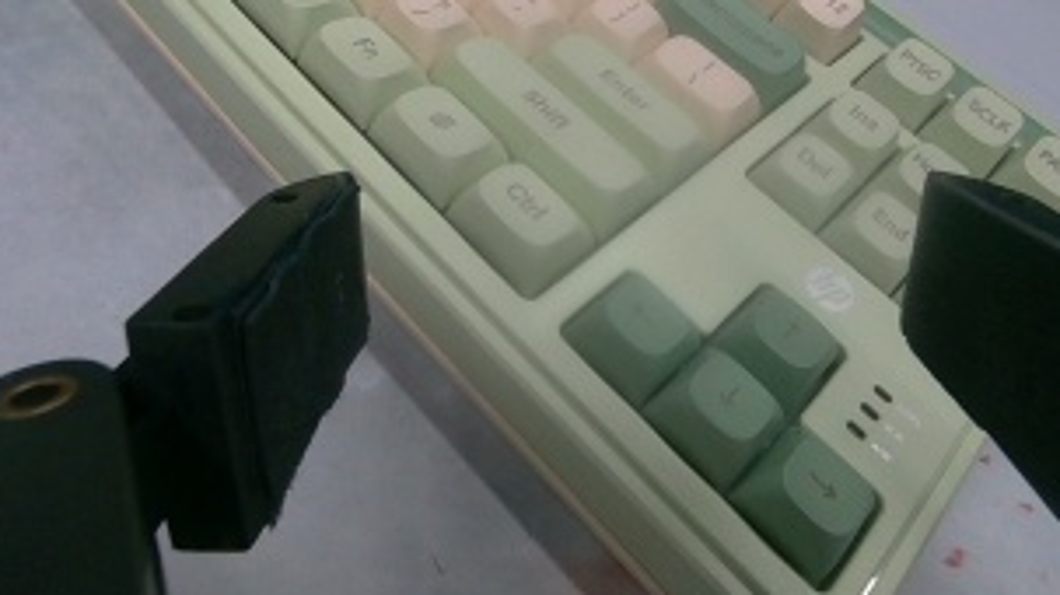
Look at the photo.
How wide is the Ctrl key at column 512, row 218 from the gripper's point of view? 0.022 m
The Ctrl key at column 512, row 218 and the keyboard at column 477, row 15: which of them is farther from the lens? The keyboard
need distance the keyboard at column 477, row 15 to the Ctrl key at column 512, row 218 0.057 m
